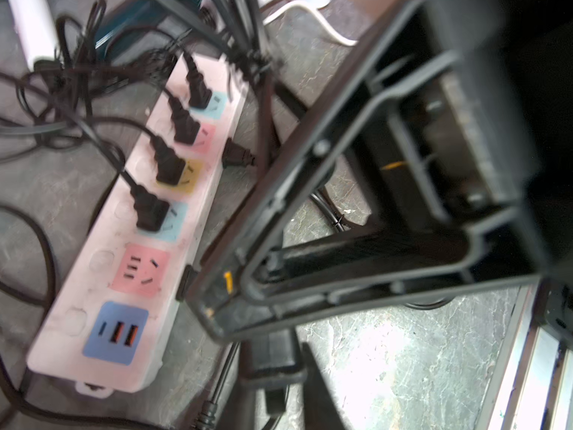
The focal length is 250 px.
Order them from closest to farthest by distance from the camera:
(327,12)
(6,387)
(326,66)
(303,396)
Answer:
(303,396) → (6,387) → (326,66) → (327,12)

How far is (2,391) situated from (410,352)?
1.007 ft

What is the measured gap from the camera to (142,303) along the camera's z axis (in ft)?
0.605

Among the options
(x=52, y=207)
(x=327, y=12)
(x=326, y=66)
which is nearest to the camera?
(x=52, y=207)

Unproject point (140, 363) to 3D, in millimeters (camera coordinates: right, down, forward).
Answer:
(-100, 95, 171)

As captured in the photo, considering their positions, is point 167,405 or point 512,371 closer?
point 167,405

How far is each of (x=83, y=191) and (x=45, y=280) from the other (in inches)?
3.12

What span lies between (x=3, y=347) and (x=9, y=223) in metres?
0.098

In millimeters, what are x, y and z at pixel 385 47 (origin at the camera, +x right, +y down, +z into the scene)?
(20, -31, 50)

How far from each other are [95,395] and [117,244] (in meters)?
0.105

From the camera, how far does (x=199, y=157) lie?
236mm

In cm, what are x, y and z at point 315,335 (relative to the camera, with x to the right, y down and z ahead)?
(2.5, 9.9, 22.4)

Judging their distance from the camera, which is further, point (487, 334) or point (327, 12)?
point (327, 12)

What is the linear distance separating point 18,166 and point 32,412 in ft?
0.665

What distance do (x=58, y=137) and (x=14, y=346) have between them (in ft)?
0.600

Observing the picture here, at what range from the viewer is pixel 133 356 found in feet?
0.564

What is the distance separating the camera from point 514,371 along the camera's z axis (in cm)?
23.9

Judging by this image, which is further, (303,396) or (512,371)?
(512,371)

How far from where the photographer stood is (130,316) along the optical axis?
0.180 m

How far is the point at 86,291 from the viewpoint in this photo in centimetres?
18.1

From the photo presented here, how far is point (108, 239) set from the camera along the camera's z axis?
19.7cm

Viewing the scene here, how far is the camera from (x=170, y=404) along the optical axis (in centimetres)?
19.0

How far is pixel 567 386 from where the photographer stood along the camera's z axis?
242 millimetres
